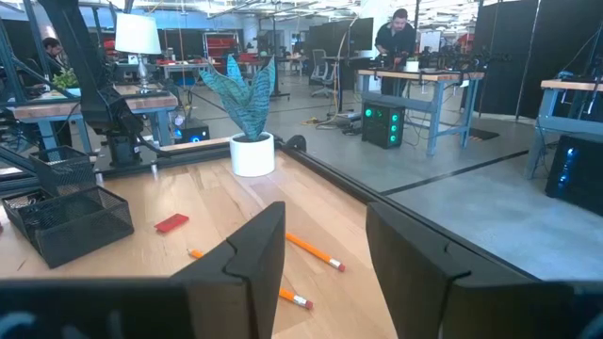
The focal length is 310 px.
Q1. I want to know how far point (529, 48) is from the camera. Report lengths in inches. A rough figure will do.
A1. Depth: 156 inches.

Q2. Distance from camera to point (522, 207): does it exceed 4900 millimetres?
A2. no

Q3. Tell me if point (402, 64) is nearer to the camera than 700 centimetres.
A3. yes

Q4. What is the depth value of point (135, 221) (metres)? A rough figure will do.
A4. Roughly 0.49 metres.

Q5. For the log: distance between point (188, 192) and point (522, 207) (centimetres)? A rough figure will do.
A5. Best guess: 266 centimetres.

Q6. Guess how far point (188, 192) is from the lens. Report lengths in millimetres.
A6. About 591 millimetres from the camera.

